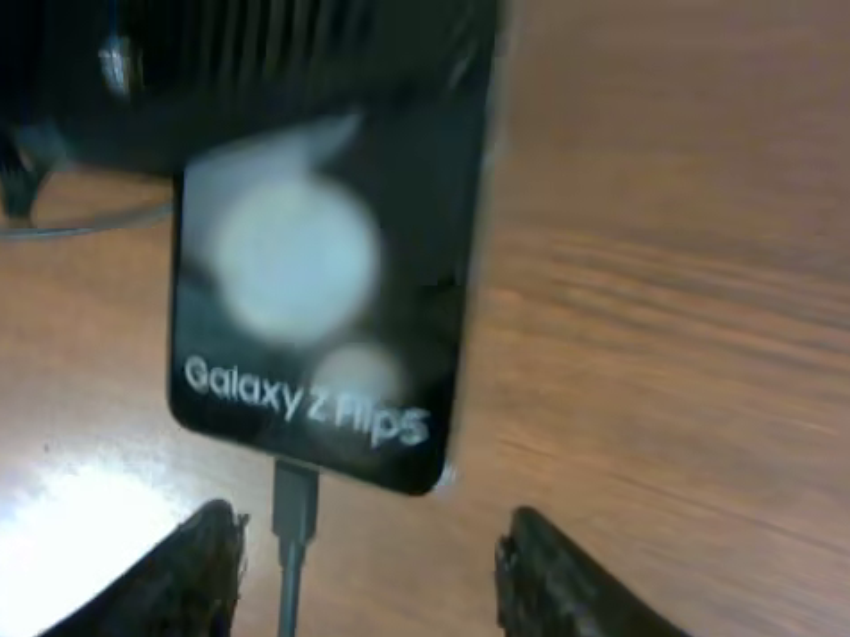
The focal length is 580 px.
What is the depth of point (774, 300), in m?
0.250
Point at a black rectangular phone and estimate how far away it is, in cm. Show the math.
Location: (327, 229)
Opposite edges: (299, 460), (337, 114)
Size in pixels = sqrt((337 - 299)^2 + (460 - 114)^2) = 348 px
Real size ≈ 7.0 cm
Distance from the camera = focal length * real size / size in pixels = 580 * 7.0 / 348 = 11.7 cm
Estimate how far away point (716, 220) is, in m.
0.264
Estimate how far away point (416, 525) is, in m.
0.289
